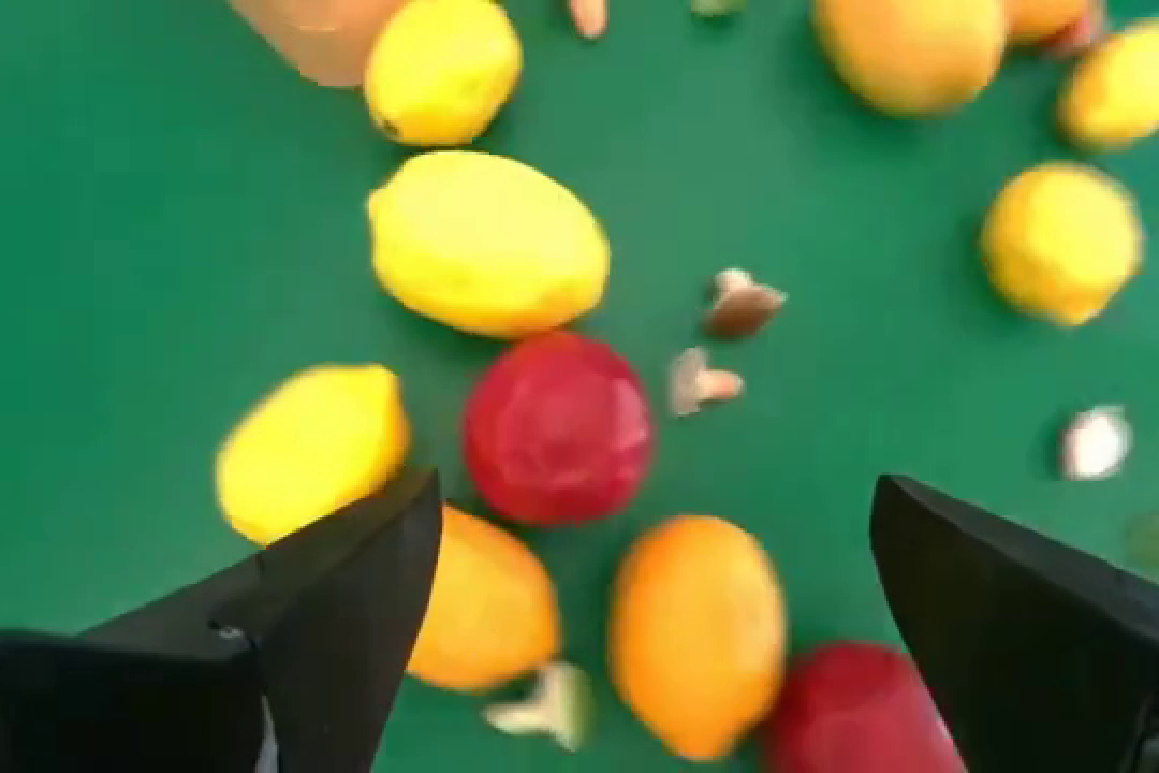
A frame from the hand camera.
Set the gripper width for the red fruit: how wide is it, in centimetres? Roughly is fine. 6 cm
